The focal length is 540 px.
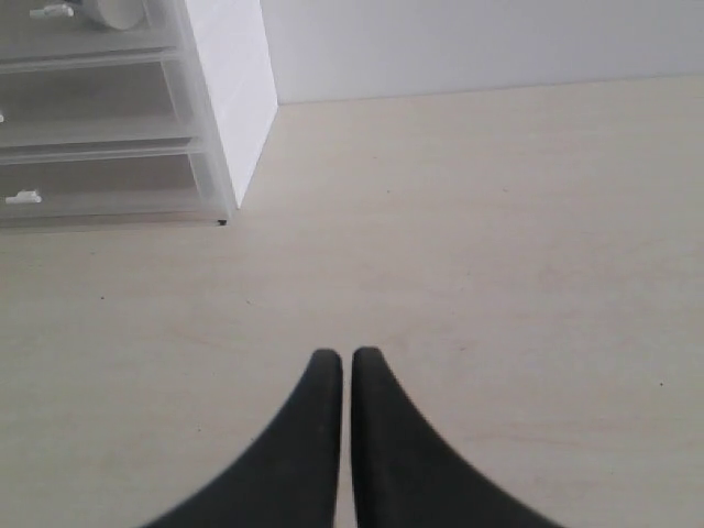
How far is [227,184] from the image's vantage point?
0.47m

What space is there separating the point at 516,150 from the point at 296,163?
0.725ft

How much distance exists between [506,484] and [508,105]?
1.527ft

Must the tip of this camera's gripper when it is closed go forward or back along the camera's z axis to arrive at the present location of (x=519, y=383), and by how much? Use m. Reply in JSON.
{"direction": "forward", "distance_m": 0.194}

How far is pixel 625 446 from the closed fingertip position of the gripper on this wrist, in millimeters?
222

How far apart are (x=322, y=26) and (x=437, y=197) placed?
0.906 ft

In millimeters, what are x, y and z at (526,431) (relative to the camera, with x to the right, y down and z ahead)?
(93, 101, 289)

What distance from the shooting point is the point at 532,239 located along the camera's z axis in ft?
1.38

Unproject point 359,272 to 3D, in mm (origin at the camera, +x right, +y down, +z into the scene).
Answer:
(7, 23, 409)

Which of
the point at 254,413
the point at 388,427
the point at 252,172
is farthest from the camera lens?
the point at 252,172

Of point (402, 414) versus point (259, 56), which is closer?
point (402, 414)

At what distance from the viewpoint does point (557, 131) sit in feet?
1.85

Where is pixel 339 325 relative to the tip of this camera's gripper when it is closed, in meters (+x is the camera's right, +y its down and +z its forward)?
(-0.007, 0.025, 0.245)

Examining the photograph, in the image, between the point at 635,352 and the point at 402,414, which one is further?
the point at 635,352

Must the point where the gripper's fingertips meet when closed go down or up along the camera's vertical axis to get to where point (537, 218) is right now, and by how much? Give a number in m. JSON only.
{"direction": "up", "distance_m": 0.051}

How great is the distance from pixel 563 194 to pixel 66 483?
41.4 cm

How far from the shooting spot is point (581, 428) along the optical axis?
0.944ft

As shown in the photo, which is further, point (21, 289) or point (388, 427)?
point (21, 289)

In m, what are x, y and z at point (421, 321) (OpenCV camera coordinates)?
(0.048, 0.054, 0.361)

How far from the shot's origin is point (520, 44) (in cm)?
63.0

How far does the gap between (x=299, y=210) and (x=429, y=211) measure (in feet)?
0.38

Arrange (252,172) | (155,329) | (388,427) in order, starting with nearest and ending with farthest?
1. (388,427)
2. (155,329)
3. (252,172)

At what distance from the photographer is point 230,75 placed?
0.48 m

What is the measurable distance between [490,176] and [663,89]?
28.1 centimetres

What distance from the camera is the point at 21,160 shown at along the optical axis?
0.46 m

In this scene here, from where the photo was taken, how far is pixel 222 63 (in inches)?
18.25

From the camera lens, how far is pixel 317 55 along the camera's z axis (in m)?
0.65
